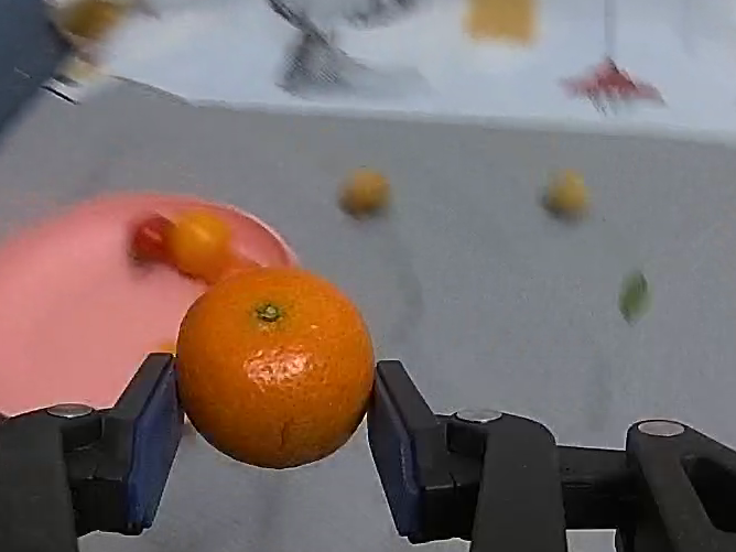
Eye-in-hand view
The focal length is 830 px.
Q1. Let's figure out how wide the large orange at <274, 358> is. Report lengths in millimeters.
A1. About 31 millimeters, judging by the image.

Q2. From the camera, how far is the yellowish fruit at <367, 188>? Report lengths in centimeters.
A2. The yellowish fruit at <367, 188> sits about 53.4 centimeters away.

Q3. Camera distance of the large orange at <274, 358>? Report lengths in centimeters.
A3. It's 12.3 centimeters away.

